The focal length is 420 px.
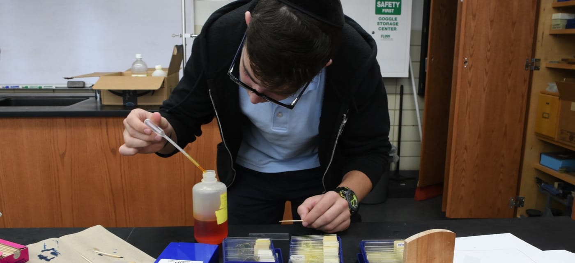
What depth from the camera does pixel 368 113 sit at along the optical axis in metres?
1.13

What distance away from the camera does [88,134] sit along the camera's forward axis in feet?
6.48

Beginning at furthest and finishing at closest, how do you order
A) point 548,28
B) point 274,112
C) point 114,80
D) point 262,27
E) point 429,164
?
point 429,164 → point 548,28 → point 114,80 → point 274,112 → point 262,27

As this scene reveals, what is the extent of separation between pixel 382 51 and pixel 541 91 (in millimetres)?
1064

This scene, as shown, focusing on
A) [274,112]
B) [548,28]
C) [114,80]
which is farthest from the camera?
[548,28]

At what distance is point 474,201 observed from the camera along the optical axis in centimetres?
262

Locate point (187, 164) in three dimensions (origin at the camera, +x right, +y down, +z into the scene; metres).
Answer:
(-0.48, 0.16, 2.03)

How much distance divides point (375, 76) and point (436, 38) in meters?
2.00

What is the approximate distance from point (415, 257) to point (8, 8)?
2.93m

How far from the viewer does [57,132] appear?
1.96m

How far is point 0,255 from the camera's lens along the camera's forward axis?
0.75 meters

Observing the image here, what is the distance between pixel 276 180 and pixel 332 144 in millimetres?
223

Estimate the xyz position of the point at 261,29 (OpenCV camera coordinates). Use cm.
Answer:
(-4, -17, 71)

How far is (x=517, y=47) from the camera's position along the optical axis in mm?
2428

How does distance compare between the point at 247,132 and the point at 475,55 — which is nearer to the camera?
the point at 247,132

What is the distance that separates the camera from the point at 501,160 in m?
2.57

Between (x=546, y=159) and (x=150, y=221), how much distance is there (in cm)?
225

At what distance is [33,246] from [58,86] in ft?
7.15

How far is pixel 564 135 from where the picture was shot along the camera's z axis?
228 centimetres

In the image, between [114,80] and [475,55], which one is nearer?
[114,80]

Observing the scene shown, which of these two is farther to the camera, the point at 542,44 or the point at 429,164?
the point at 429,164

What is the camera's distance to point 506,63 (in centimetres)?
244

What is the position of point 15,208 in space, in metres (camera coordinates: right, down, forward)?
(-1.30, 0.37, 2.01)
